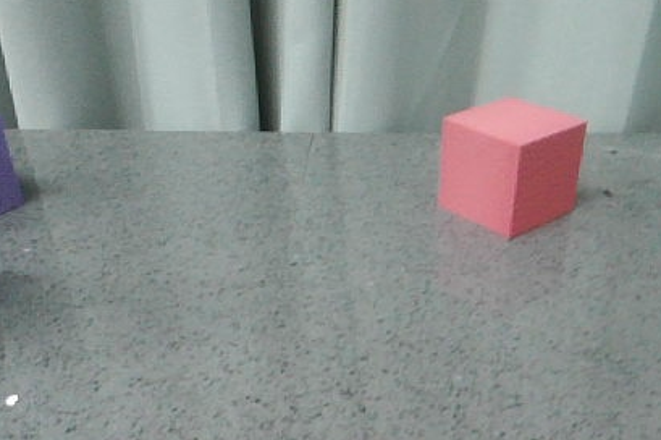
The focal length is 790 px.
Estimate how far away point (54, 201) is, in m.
0.531
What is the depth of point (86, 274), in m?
0.452
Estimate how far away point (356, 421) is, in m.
0.344
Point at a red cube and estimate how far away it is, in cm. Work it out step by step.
Pixel: (511, 151)
Edges: (441, 158), (577, 177)
Size in pixels = √((577 - 441)² + (177 - 158)²) = 137 px
Physical size ≈ 8.4 cm
Distance from the camera = focal length · physical size / size in pixels = 790 · 8.4 / 137 = 48.4 cm
